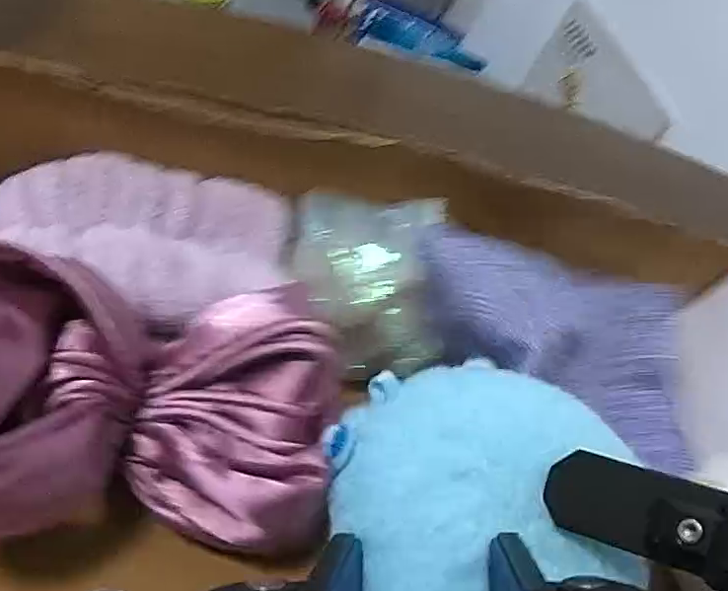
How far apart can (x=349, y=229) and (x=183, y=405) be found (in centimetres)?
7.5

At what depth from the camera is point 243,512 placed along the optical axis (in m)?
0.168

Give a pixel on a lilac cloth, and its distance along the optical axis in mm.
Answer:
[561,316], 220 mm

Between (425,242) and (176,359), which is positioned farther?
(425,242)

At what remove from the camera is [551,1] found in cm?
142.6

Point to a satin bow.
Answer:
(107,406)

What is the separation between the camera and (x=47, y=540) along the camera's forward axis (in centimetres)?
17.3

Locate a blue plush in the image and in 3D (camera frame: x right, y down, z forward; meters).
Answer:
(450,492), at (0.018, 0.042, 0.154)

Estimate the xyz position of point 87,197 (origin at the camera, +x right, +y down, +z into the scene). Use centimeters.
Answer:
(-8.0, -2.9, 20.3)

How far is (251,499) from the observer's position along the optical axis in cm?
16.6

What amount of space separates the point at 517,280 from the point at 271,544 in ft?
0.349

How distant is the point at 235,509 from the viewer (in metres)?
0.168

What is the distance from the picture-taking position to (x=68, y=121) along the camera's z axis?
207 mm

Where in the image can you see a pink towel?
[157,229]

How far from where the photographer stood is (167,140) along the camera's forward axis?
0.715 feet

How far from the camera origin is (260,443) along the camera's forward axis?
0.566ft

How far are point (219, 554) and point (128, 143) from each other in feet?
0.406

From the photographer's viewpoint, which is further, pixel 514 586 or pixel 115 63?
pixel 115 63

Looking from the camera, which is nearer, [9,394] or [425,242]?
[9,394]

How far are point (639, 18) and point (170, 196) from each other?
3.869 ft

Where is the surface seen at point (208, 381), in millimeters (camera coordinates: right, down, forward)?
(-38, 20, 178)
